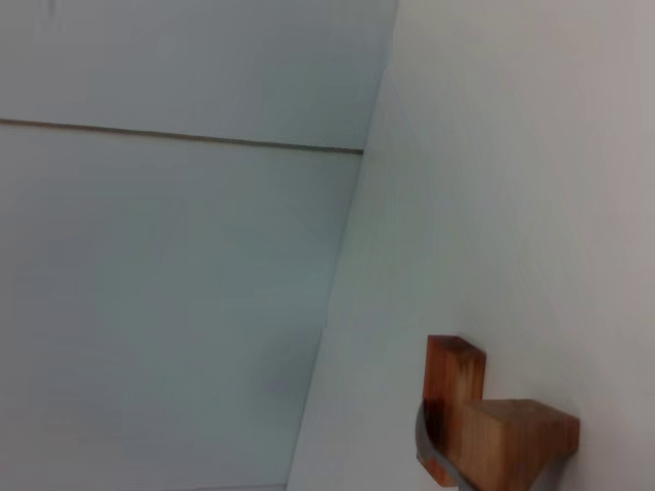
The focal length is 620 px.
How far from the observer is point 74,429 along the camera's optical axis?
56.2 cm

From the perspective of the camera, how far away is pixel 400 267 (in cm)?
38.3

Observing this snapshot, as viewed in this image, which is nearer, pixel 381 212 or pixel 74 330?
pixel 381 212

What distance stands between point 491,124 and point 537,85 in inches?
1.45

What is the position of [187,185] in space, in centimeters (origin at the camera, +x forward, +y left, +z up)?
(45.8, 10.8, 4.5)

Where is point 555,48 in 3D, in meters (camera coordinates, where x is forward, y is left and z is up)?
(0.237, -0.084, 0.075)

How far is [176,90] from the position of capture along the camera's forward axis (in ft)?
1.379

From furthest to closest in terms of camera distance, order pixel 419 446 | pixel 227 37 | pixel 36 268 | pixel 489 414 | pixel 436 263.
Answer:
pixel 36 268
pixel 227 37
pixel 436 263
pixel 419 446
pixel 489 414

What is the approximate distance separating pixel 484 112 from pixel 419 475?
0.639 feet

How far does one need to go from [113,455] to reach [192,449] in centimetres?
7.3

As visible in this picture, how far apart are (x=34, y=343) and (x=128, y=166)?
17.7cm

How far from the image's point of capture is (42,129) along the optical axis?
41.7 centimetres

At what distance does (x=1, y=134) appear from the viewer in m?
0.413

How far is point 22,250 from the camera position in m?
0.460

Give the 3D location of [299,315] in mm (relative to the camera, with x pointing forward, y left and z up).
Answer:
(543, 31, -60)

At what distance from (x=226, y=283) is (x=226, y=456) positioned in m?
0.213

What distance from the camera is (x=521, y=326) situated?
248mm

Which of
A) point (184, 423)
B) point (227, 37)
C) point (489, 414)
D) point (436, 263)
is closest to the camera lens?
point (489, 414)

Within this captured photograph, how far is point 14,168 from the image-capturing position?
16.79 inches

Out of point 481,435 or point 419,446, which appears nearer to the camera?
point 481,435

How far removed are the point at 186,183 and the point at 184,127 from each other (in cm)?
4.4

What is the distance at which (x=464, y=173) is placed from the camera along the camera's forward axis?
30.6cm

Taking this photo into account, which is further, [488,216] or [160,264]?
[160,264]
